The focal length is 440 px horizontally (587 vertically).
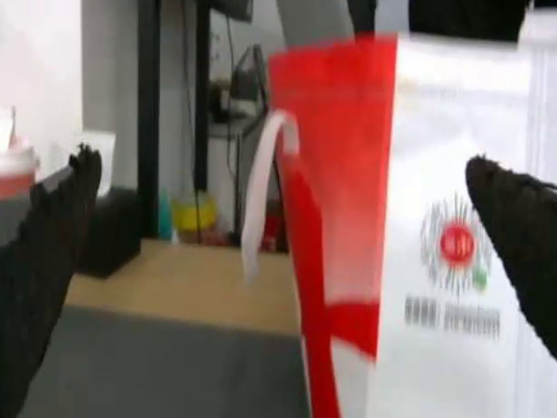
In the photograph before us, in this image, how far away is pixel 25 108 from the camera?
2.909 feet

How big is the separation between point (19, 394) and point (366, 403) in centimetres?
26.1

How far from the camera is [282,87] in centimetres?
36.4

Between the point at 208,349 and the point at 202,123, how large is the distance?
1.044m

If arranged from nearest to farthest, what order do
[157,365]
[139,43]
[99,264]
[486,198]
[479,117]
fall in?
[486,198] < [479,117] < [157,365] < [99,264] < [139,43]

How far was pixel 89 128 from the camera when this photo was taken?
910 millimetres

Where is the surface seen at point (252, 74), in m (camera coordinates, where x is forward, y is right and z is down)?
(2.611, -0.164, -0.614)

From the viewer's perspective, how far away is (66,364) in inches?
19.89

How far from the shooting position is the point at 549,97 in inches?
11.01

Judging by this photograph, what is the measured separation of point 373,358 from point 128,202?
58.8 centimetres

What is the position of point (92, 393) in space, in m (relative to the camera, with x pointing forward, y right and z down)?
(0.475, -0.204, 0.151)

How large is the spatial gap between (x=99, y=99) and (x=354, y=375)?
822 millimetres

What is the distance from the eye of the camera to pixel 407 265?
29.4 cm

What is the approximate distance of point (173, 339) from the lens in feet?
1.885

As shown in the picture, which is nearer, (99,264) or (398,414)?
(398,414)

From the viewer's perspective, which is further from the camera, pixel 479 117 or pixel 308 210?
pixel 308 210

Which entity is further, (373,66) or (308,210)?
(308,210)

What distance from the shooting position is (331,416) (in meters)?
0.338

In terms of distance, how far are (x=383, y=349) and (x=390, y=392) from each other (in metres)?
0.022

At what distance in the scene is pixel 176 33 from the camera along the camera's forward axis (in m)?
1.342

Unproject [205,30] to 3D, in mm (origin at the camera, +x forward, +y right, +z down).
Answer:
(1461, -254, -462)

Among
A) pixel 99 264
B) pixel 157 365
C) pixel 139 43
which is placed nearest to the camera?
pixel 157 365

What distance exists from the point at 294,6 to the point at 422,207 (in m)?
1.718
